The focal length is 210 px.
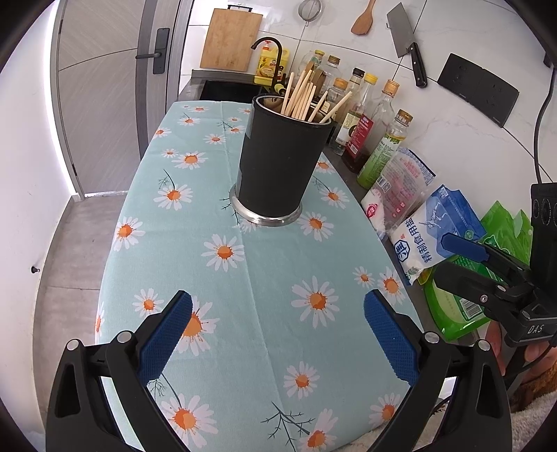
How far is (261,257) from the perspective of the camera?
0.282 m

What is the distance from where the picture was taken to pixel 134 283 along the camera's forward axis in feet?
0.681

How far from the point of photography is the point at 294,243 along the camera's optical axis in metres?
0.313

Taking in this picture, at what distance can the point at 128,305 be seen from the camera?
0.189 m

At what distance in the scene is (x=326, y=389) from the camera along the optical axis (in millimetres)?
188

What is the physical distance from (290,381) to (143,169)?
406 mm

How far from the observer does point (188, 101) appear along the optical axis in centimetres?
59.6

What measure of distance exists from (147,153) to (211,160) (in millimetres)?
145

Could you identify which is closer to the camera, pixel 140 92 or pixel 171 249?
pixel 171 249

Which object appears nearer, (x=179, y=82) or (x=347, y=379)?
(x=347, y=379)

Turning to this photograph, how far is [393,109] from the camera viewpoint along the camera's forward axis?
0.407 m

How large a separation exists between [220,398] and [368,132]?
54.9 cm

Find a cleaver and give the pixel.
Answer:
(406,43)

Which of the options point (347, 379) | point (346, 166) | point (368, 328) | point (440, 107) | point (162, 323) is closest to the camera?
point (162, 323)

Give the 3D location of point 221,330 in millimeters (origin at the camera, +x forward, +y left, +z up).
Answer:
(207, 63, -105)

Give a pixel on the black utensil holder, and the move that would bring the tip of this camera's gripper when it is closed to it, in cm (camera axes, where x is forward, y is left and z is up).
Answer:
(275, 160), offset (11.7, 0.5, 12.1)

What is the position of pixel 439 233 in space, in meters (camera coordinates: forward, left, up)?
(0.282, -0.260, -0.001)

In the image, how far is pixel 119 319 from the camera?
175mm

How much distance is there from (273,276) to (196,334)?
0.119 m
